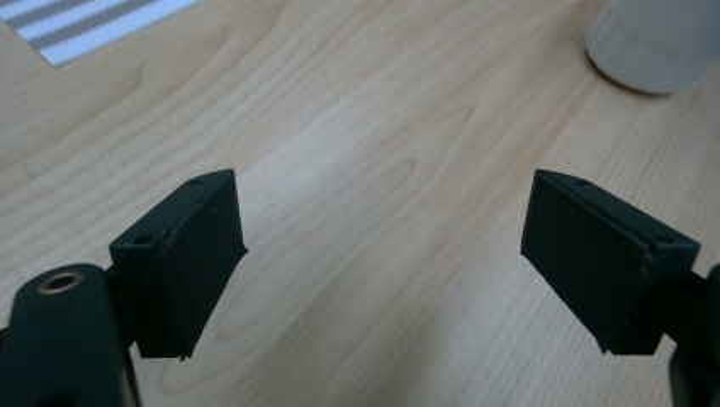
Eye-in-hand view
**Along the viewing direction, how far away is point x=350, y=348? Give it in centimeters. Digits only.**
12.3

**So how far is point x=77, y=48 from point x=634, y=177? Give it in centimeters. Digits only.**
27.8

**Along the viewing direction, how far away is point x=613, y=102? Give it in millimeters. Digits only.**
198

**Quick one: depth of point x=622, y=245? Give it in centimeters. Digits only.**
7.1

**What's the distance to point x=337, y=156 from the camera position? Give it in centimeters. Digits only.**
16.3

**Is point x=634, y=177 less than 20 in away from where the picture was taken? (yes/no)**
Yes

